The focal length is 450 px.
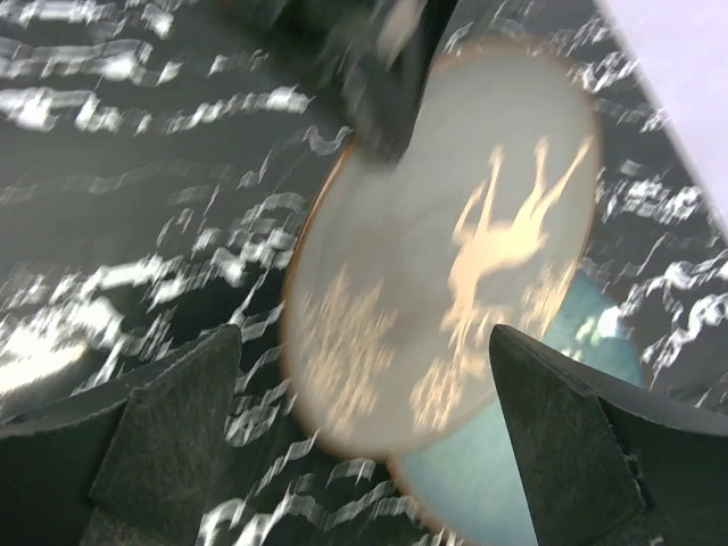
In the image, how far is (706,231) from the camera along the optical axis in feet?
1.447

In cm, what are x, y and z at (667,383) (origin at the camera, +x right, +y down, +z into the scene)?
(24.6, 8.7, 36.3)

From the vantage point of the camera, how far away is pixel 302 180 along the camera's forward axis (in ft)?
1.027

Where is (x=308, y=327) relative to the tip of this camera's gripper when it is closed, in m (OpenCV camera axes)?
(-0.021, -0.001, 0.021)

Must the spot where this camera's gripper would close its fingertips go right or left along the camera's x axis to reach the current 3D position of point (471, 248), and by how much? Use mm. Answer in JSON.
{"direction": "right", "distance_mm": 49}

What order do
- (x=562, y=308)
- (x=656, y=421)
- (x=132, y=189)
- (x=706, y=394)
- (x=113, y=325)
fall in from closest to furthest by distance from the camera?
(x=656, y=421) < (x=113, y=325) < (x=132, y=189) < (x=562, y=308) < (x=706, y=394)

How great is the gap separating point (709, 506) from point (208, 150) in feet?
1.004

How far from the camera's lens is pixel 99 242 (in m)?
0.258

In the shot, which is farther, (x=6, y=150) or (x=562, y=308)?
(x=562, y=308)

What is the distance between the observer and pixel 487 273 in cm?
21.7

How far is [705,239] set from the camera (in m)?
0.437

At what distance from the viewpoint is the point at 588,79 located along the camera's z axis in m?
0.455

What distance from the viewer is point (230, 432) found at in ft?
0.818

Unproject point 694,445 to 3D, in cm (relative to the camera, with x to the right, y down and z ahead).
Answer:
(4.1, 2.1, 5.5)

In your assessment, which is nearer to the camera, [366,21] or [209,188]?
[366,21]

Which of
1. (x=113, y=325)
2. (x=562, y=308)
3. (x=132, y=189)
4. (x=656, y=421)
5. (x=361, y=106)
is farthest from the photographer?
(x=562, y=308)

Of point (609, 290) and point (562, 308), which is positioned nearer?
point (562, 308)

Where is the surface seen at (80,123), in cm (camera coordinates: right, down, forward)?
(-18.0, -9.7, 27.5)

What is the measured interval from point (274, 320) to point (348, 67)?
0.207 meters

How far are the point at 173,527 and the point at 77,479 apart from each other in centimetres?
4.0

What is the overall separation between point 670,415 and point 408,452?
203 millimetres

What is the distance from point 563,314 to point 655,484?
0.290 metres

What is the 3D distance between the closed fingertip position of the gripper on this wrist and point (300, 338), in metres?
0.032

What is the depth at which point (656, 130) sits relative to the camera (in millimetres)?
467

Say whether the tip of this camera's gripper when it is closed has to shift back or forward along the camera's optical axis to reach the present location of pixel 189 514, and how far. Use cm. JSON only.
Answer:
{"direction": "back", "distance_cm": 4.2}

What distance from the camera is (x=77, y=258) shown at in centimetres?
25.2

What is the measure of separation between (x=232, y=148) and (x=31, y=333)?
16.2 cm
